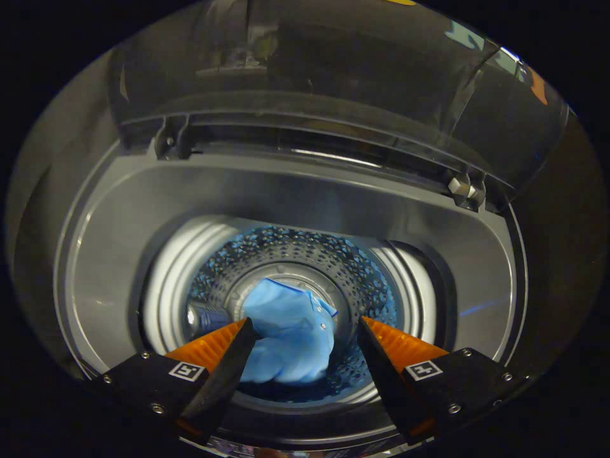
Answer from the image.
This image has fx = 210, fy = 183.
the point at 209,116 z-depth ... 10.2 cm
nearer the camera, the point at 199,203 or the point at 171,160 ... the point at 171,160
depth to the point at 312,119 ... 10.4 cm
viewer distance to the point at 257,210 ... 14.7 cm
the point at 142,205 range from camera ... 11.9 cm
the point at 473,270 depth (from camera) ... 13.4 cm
